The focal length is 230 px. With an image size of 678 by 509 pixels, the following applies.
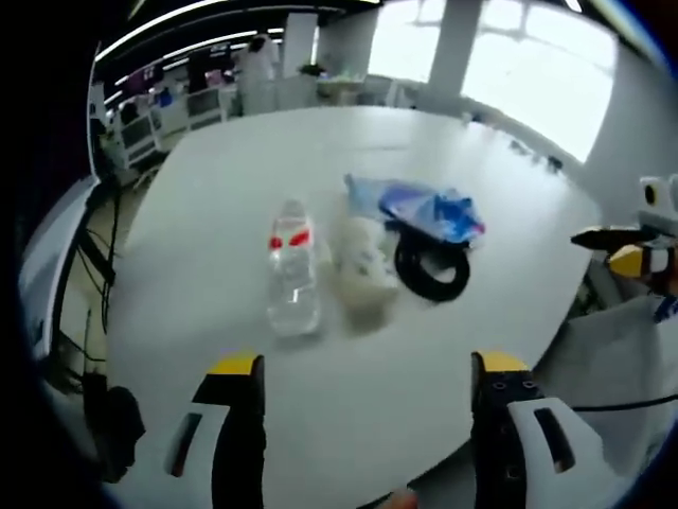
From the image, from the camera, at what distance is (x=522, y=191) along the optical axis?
21.51 inches

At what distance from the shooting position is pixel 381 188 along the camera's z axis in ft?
1.23

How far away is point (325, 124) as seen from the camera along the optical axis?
25.71 inches

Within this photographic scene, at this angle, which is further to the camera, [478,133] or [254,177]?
[478,133]

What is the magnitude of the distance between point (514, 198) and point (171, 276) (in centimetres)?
74.3

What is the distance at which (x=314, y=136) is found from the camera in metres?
0.56

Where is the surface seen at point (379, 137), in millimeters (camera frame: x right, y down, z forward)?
(55, -376, 612)

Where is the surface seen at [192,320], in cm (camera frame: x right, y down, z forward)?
(-18.9, 6.7, 19.2)

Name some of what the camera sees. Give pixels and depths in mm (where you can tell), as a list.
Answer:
- blue plastic-wrapped pack (429, 210): 263 mm
- pale crumpled packet (363, 265): 203 mm
- coiled black cable (430, 270)
- white table (212, 191): 348 mm
- clear plastic bottle (291, 278)

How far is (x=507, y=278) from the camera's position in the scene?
29.3 centimetres

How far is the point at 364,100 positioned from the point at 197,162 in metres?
2.92

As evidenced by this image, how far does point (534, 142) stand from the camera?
1.62m

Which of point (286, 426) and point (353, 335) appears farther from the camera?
point (353, 335)

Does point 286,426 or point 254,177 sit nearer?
point 286,426

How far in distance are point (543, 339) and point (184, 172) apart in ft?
2.59

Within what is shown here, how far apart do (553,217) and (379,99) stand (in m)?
2.90

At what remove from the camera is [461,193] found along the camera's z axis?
439mm

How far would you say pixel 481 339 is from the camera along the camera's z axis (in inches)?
8.81
